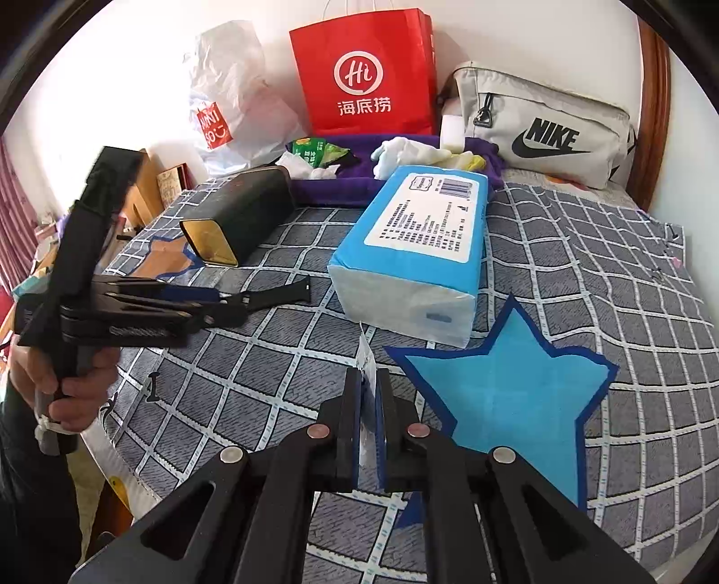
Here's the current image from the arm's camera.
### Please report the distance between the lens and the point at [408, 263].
approx. 15.2 cm

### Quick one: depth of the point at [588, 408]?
approx. 12.1 cm

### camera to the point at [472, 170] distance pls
approx. 26.9 cm

